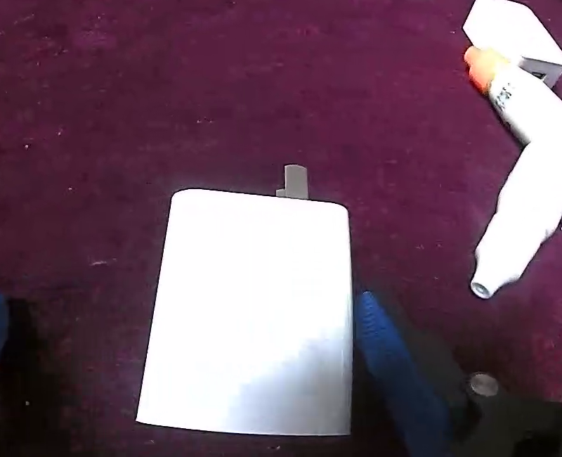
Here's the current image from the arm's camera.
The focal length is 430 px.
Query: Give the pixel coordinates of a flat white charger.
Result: (253,310)
